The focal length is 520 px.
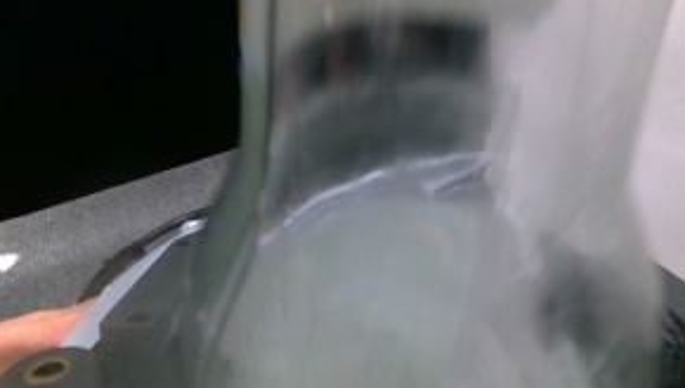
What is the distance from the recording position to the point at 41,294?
134.2 cm

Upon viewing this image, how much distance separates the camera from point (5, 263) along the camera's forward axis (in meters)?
1.43

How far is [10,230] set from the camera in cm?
152.4

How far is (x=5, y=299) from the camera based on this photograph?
1339mm

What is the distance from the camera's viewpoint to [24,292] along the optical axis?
135.3 centimetres

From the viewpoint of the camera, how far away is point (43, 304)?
132.1 cm

